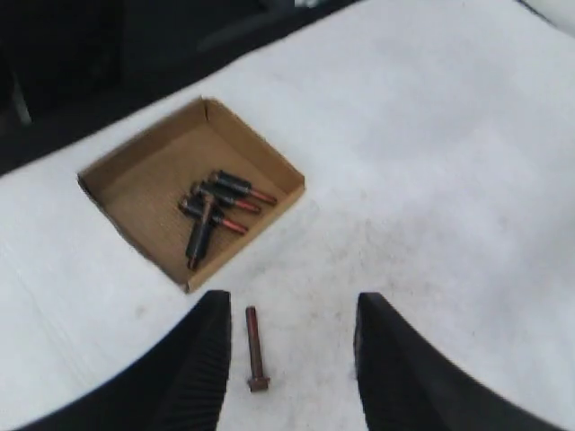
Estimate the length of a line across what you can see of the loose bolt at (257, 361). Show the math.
Real span ~ 6.8 cm
Edge pixels: (256, 311), (259, 390)
Span in pixels = sqrt((259 - 256)**2 + (390 - 311)**2) = 79 px
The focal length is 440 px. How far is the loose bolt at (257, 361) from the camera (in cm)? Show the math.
Depth = focal length * real span / span in pixels = 440 * 6.8 / 79 = 37.9 cm
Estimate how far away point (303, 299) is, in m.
0.424
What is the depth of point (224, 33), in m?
0.576
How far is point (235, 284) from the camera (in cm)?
41.9
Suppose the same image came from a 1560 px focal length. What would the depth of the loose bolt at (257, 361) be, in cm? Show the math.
Depth = focal length * real span / span in pixels = 1560 * 6.8 / 79 = 134.3 cm
